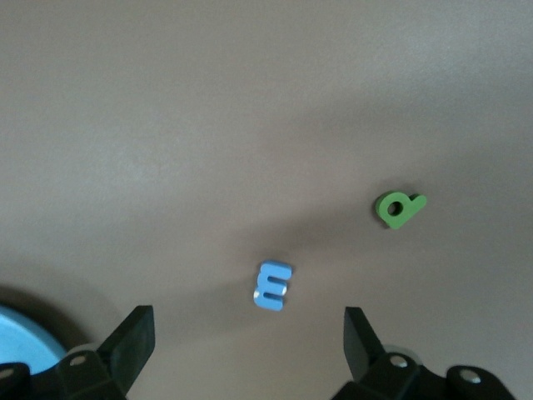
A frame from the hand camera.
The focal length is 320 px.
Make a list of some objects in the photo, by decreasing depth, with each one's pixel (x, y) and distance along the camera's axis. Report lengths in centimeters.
blue round object: [22, 340], 27.0 cm
blue letter m: [270, 291], 24.8 cm
green plastic letter: [395, 209], 23.9 cm

